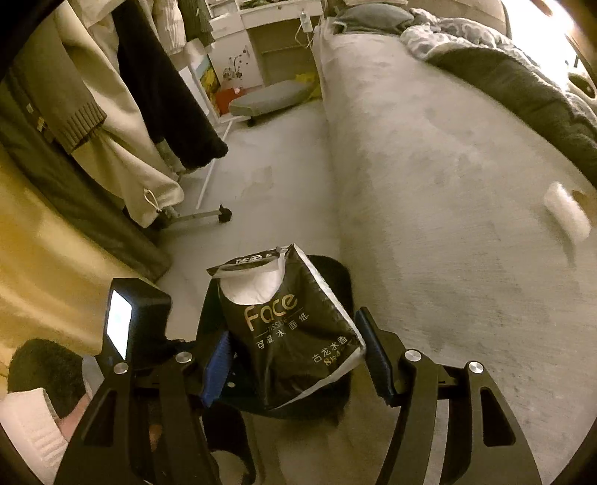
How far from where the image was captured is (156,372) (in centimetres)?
6.6

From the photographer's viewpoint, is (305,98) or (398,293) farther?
(305,98)

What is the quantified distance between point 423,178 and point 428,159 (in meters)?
0.027

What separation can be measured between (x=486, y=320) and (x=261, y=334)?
133 millimetres

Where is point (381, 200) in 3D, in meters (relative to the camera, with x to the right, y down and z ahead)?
(0.074, -0.046, 0.192)

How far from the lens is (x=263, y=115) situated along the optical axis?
1.106 metres

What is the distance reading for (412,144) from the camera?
19.3cm

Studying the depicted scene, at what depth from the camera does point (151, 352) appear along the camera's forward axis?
12.1cm

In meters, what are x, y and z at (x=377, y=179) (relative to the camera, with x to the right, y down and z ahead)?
(0.076, -0.069, 0.204)

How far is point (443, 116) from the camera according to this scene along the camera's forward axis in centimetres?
20.4

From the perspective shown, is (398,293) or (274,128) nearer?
(398,293)

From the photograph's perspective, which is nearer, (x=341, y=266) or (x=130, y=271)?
(x=341, y=266)

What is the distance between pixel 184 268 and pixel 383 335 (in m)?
0.750

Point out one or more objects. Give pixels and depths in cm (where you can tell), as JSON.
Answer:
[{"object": "grey bed", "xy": [448, 187], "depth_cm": 15.7}, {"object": "dark blanket", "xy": [522, 90]}]

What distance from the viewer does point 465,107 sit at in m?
0.209

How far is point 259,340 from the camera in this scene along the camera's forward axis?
0.300 ft

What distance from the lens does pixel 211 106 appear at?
1.050 m

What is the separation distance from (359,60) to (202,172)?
0.777 m
